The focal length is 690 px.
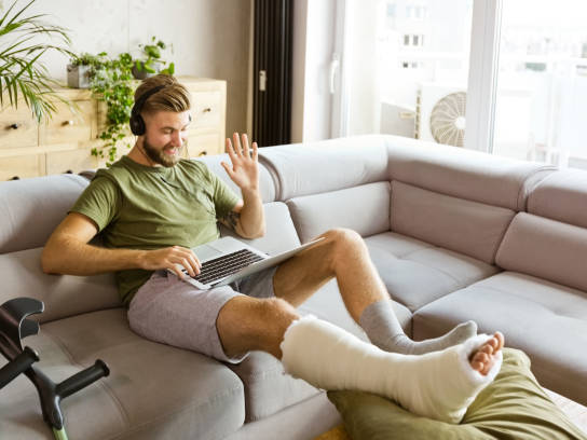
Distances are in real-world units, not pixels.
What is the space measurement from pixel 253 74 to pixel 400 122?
1.09m

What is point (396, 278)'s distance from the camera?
2.50m

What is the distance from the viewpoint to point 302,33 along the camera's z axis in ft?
14.2

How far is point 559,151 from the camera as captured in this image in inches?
136

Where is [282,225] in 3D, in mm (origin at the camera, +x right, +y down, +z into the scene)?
(-42, 22, 2566)

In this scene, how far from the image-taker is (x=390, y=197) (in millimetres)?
3102

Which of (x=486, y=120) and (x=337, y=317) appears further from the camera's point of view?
(x=486, y=120)

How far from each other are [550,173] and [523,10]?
3.67 feet

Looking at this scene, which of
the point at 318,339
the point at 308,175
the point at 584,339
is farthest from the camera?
the point at 308,175

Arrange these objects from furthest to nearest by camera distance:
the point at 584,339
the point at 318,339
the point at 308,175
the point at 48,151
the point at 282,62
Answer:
the point at 282,62, the point at 48,151, the point at 308,175, the point at 584,339, the point at 318,339

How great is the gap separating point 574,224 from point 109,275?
168cm

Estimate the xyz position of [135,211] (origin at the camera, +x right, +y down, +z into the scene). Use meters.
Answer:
(-0.47, -0.02, 2.06)

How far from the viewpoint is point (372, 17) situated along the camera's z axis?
14.1 ft

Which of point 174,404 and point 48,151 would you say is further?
point 48,151

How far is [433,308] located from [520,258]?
0.53 meters

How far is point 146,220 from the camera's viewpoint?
2.06 m

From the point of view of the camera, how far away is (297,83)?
444cm

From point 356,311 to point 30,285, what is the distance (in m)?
0.92

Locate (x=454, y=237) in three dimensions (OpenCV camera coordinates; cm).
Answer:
(66, 7, 282)

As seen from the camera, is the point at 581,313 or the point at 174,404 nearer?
the point at 174,404

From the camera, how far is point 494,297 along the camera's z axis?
2.36 meters

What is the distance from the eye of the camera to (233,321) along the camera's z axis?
1771mm

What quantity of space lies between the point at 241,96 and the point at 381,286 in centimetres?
308
